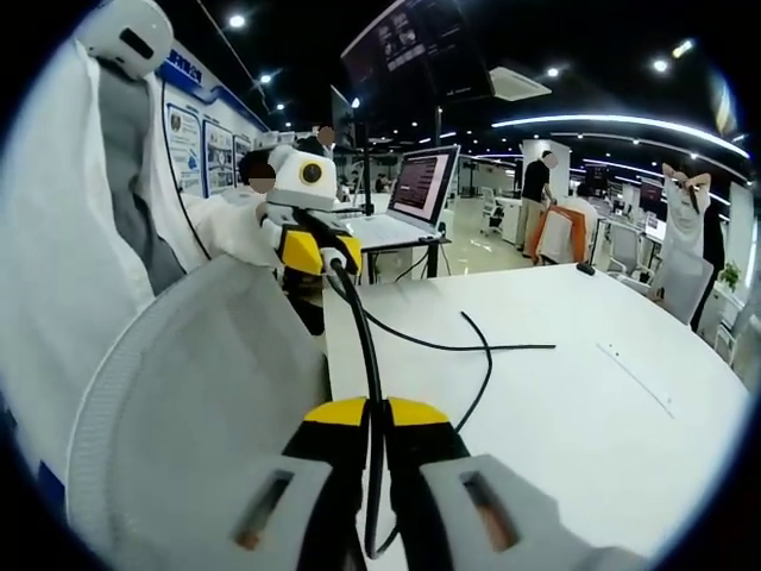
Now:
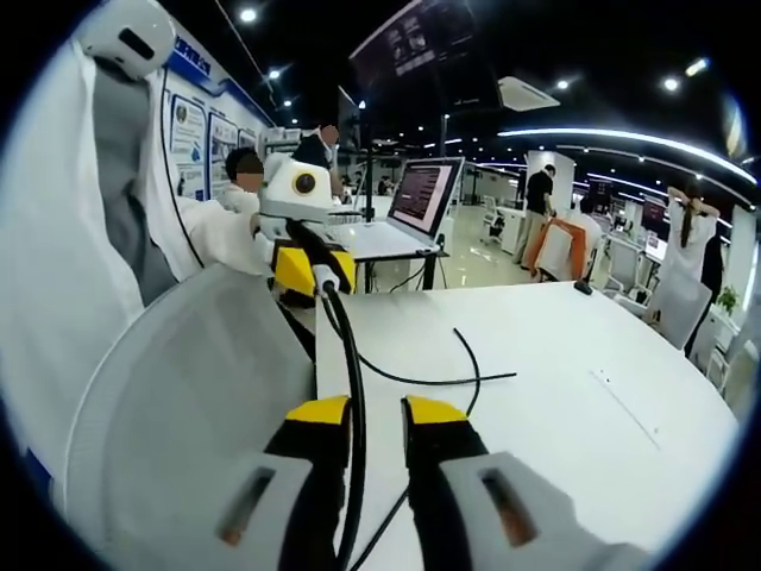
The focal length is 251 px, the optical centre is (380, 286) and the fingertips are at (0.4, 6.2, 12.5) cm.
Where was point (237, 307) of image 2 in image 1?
[245, 297]
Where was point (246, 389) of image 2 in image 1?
[258, 381]
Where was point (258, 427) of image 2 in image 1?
[272, 423]
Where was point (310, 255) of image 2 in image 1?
[318, 238]
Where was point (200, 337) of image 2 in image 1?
[209, 327]
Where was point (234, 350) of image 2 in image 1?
[244, 341]
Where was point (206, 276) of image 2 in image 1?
[214, 266]
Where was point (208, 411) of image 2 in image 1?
[220, 403]
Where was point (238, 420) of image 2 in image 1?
[251, 413]
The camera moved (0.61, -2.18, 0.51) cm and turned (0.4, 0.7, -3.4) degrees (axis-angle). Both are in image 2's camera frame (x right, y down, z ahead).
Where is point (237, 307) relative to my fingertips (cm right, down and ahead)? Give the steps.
Match in image 1: (245, 297)
Lens distortion: too large to triangulate
Depth ≈ 28.9 cm
Right of the camera ≈ -18.7 cm
Down from the camera ≈ 2.8 cm
Offset = (right, down, depth) − fingertips = (-18.7, 2.8, 28.9) − (0.4, 6.2, 12.5) = (-19.1, -3.4, 16.4) cm
If I closed now, would that point be between the fingertips? no
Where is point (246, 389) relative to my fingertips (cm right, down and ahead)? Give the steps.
Match in image 1: (258, 381)
Lens distortion: too large to triangulate
Depth ≈ 25.3 cm
Right of the camera ≈ -16.1 cm
Down from the camera ≈ 12.5 cm
Offset = (right, down, depth) − fingertips = (-16.1, 12.5, 25.3) − (0.4, 6.2, 12.5) = (-16.5, 6.3, 12.8) cm
If I closed now, would that point be between the fingertips? no
